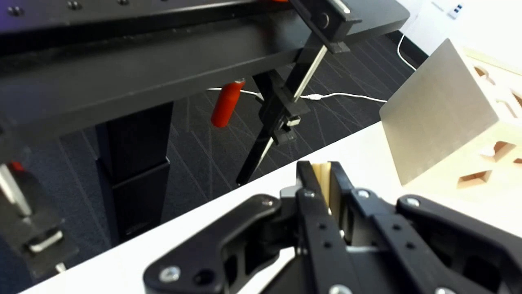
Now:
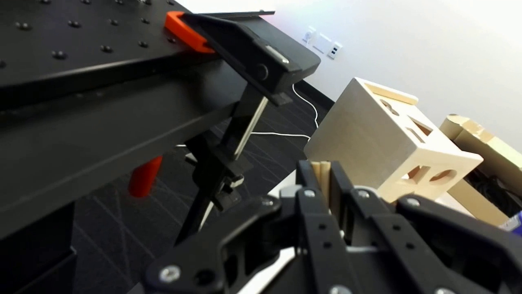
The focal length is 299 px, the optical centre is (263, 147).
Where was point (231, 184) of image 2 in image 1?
[288, 123]
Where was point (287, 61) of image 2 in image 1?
[348, 11]
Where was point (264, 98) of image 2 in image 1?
[323, 46]
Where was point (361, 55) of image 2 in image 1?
[495, 16]
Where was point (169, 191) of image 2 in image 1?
[253, 137]
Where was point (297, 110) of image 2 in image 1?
[396, 74]
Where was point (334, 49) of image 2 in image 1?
[458, 6]
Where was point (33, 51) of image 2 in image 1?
out of view
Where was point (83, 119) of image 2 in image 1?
[174, 48]
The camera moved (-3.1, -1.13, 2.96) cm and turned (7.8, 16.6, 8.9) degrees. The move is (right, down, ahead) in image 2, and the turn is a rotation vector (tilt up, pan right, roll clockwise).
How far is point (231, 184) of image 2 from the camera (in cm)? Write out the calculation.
In image 1: (288, 123)
Lens distortion: small
Without the rotation = (288, 123) rotated by (-7.8, -16.6, -8.9) degrees = (200, 167)
Parallax in x = 200 - 231 = -31 px
Pixels from centre = 200 - 263 = -63 px
Depth = (focal length × move right - pixels from centre × move ahead) / parallax = (299 × (-3.1) - (-63) × 2.96) / (-31) = (-926.9 - (-186.48)) / (-31) = -740.42 / (-31) = 23.9 cm
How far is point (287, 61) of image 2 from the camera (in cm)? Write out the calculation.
In image 1: (348, 11)
Lens distortion: small
Without the rotation = (348, 11) rotated by (-7.8, -16.6, -8.9) degrees = (240, 57)
Parallax in x = 240 - 287 = -47 px
Pixels from centre = 240 - 263 = -23 px
Depth = (focal length × move right - pixels from centre × move ahead) / parallax = (299 × (-3.1) - (-23) × 2.96) / (-47) = (-926.9 - (-68.08)) / (-47) = -858.82 / (-47) = 18.3 cm
